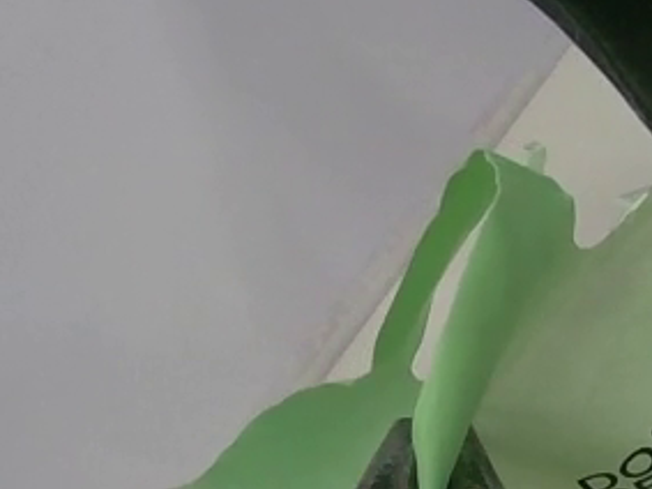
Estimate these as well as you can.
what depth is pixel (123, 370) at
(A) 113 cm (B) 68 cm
(B)
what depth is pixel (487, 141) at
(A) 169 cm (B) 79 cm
(B)
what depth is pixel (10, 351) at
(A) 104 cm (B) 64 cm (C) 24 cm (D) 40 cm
(B)
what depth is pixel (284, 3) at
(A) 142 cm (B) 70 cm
(B)
